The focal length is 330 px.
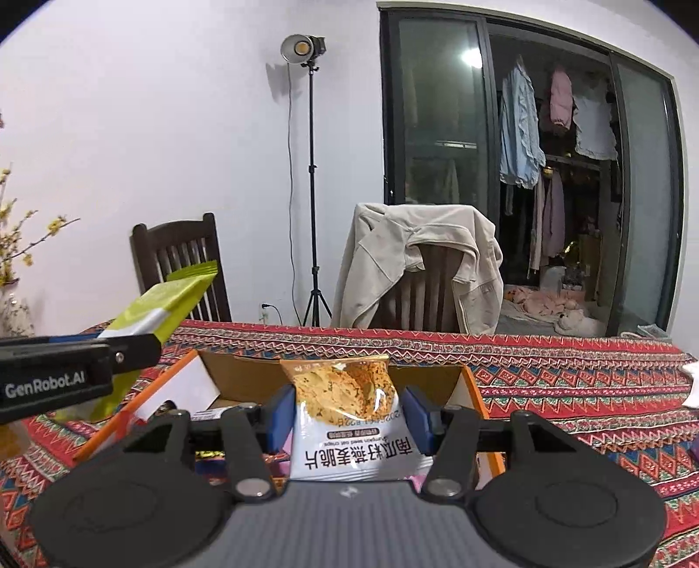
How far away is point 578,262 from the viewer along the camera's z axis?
10.061 feet

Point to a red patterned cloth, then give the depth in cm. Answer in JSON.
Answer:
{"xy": [568, 380], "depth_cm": 40.4}

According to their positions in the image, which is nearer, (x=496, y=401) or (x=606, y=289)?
(x=496, y=401)

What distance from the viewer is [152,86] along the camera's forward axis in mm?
675

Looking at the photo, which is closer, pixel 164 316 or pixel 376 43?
pixel 164 316

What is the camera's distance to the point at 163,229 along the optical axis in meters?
0.831

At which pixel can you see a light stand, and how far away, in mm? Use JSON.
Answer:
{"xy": [310, 184], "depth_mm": 1652}

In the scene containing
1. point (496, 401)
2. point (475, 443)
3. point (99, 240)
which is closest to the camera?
point (475, 443)

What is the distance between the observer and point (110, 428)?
0.728ft

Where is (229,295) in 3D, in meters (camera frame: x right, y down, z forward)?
(-0.503, -0.083, 1.287)

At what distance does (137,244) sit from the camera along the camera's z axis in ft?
2.433

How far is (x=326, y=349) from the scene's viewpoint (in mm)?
538

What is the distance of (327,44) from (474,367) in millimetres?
1934

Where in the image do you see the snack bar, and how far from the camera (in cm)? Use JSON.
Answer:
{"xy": [171, 297], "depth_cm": 18.5}

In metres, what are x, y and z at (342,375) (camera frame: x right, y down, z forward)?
(-0.004, 0.026, 0.142)

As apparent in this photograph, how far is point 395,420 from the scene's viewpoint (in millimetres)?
124

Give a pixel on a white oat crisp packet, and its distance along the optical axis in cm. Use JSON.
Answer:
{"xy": [345, 406], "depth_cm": 12.9}

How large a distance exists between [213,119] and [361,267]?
0.842 meters

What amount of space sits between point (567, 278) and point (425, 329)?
296.9 cm

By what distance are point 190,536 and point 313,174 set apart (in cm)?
177.6

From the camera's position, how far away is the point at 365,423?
4.86 inches
